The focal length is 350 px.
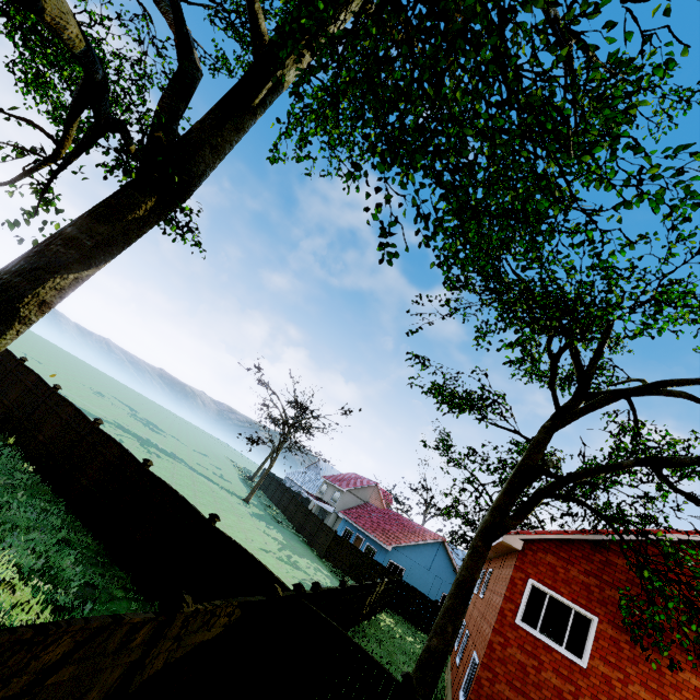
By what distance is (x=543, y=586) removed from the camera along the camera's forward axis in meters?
11.5

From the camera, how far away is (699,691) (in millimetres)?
9570

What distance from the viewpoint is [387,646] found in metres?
16.7

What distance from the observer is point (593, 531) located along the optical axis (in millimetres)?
11422

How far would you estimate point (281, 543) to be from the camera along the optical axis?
26.4 meters

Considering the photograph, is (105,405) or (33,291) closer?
(33,291)

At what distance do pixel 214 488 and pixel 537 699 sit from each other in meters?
27.6

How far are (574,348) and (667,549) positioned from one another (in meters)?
6.33

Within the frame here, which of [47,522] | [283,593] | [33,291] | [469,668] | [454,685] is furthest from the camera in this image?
[454,685]

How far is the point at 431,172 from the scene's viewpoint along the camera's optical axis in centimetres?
437

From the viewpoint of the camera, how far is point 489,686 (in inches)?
416

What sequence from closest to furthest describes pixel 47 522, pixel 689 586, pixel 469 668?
pixel 689 586 → pixel 47 522 → pixel 469 668

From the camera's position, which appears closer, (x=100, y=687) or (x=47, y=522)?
(x=100, y=687)

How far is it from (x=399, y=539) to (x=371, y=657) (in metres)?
27.4

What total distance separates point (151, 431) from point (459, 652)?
39.4m

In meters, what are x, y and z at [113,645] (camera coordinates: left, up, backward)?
(2.73, -3.41, -4.04)

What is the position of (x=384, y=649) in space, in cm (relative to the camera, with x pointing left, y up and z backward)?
(-161, -1400, -1638)

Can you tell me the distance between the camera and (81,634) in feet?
11.9

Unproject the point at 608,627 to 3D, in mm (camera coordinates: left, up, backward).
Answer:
(-7858, -8423, -10633)

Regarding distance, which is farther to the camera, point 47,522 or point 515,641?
point 515,641

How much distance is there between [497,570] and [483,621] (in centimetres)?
264

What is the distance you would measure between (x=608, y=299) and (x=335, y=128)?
1031cm

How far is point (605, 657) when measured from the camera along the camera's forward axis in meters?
10.3
